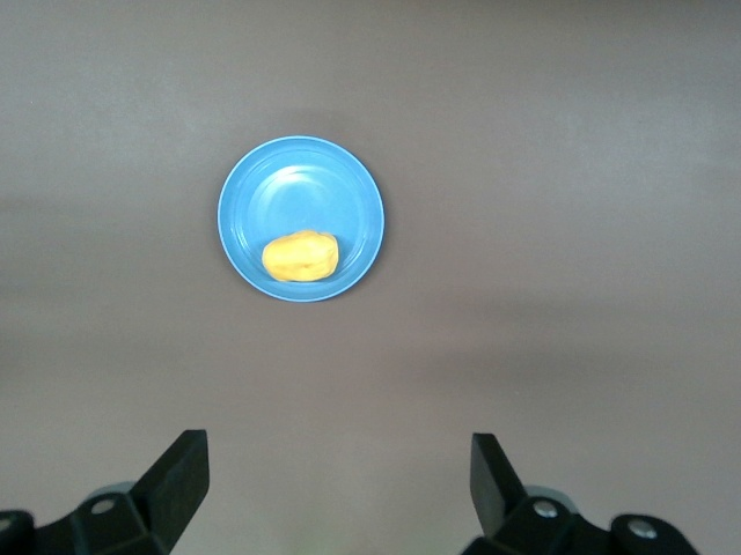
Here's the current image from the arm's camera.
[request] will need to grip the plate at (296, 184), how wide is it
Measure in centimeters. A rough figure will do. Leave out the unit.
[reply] 20
